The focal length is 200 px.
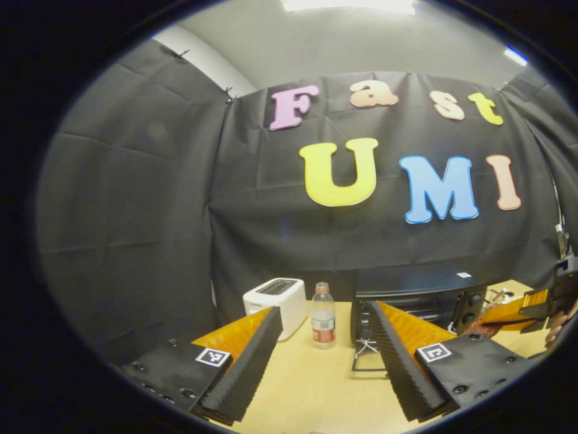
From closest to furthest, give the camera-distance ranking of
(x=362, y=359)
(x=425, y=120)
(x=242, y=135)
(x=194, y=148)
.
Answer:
(x=362, y=359) < (x=425, y=120) < (x=194, y=148) < (x=242, y=135)

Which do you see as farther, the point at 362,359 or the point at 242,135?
the point at 242,135

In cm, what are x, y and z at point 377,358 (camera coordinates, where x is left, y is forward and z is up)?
(-20.5, 32.5, -41.5)

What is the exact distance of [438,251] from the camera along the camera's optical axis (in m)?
0.603

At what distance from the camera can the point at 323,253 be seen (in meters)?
0.776

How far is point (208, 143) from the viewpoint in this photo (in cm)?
98.0

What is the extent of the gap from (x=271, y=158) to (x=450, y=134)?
3.079 ft

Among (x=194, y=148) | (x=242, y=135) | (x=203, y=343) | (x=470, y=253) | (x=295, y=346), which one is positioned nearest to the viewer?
(x=203, y=343)

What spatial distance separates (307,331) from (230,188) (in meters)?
0.826

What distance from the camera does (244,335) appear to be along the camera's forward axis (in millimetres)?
96

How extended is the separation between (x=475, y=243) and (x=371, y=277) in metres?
0.559

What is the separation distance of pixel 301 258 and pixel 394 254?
39.4 cm

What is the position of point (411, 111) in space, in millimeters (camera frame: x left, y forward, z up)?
(-600, 702, 632)

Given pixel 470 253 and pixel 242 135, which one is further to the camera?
pixel 242 135

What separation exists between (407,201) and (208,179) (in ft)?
3.248

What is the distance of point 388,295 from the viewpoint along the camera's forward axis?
0.357m

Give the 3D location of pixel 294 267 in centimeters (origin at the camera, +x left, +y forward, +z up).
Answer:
(-1.8, 81.4, -25.2)

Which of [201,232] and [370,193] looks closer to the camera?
[370,193]

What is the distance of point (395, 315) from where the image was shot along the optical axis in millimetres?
105

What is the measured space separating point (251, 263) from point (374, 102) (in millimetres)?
1136

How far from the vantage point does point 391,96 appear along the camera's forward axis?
74.9 centimetres

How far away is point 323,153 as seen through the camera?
32.84 inches

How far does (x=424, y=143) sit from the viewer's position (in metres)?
0.668
